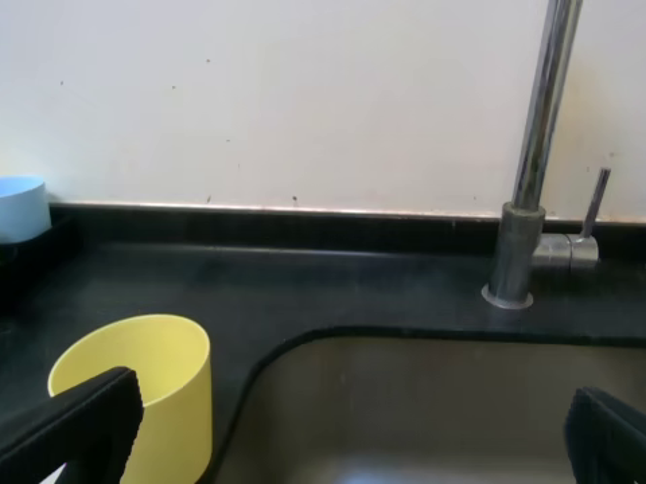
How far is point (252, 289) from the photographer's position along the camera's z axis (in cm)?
45.2

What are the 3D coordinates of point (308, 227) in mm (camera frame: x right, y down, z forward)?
(-15, -16, 504)

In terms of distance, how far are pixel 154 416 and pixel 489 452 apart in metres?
0.345

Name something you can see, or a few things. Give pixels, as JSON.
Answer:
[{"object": "yellow cup", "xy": [139, 390]}]

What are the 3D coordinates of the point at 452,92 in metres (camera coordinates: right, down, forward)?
(0.131, -0.151, 0.436)

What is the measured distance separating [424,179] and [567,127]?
0.156 m

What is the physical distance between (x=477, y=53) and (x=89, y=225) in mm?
470

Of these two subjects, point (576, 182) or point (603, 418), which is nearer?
point (603, 418)

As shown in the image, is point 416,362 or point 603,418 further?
point 416,362

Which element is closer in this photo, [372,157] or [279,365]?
[279,365]

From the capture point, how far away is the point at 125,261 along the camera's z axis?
51.3cm

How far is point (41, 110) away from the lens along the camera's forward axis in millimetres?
501

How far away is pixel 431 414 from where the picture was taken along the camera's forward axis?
16.26 inches

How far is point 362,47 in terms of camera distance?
16.96 inches

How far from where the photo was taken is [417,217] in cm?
48.4

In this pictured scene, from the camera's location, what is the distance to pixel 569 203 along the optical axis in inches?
18.61

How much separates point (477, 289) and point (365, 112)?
8.47 inches

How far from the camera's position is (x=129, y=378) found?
0.323 ft
